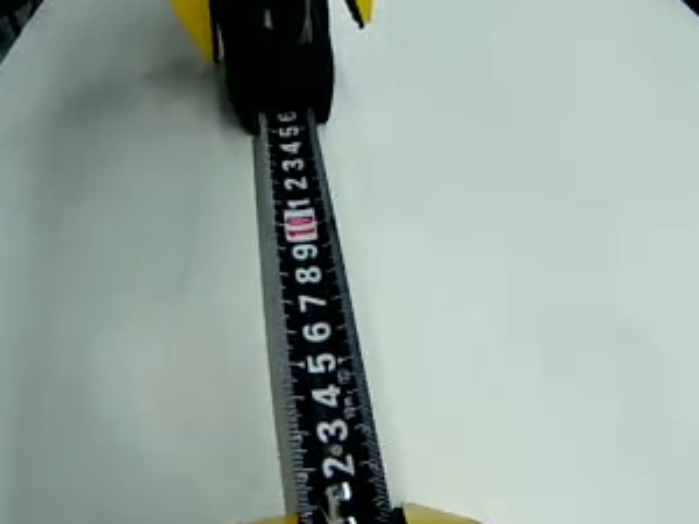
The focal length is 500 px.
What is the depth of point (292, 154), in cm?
18.3
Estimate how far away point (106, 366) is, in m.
0.152
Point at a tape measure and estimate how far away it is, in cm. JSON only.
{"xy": [329, 438], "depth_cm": 12.6}
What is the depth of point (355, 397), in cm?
13.3
